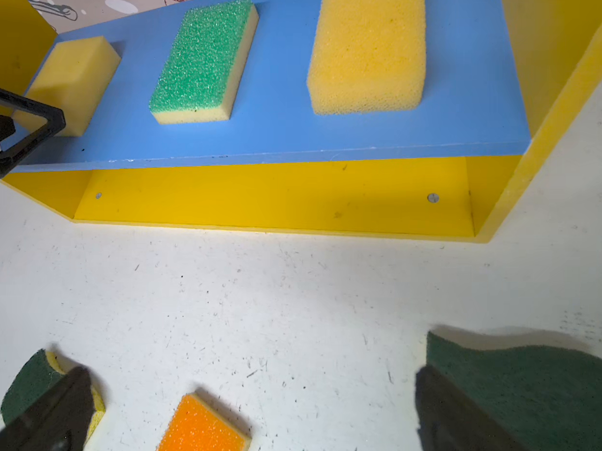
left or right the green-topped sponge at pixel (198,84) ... Left.
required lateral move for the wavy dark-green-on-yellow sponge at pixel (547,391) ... Right.
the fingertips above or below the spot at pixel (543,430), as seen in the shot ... Above.
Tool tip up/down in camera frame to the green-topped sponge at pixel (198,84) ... Up.
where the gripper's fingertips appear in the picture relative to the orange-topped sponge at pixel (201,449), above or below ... Above.
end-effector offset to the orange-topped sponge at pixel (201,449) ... Left 41 mm, down 215 mm and forward 94 mm.
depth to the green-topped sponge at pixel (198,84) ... 259 mm.
